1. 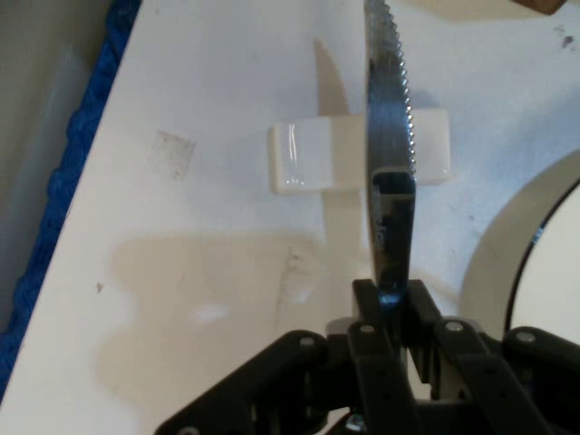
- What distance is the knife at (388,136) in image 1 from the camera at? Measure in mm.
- about 161 mm
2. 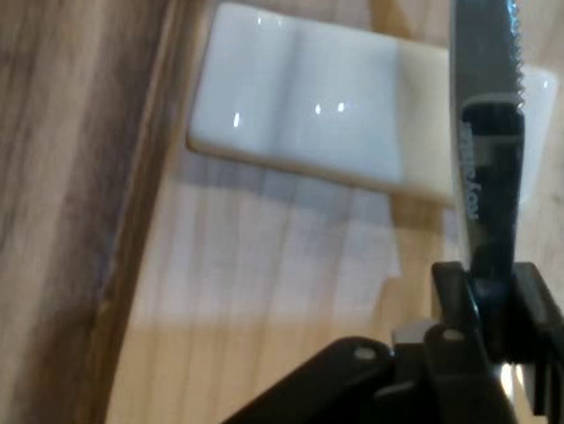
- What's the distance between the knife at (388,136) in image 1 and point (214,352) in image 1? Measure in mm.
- about 138 mm
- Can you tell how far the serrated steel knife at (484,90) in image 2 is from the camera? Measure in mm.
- about 158 mm
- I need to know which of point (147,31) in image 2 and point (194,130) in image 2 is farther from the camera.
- point (194,130) in image 2
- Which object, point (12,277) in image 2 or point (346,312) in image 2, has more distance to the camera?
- point (346,312) in image 2
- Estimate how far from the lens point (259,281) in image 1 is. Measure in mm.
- about 249 mm
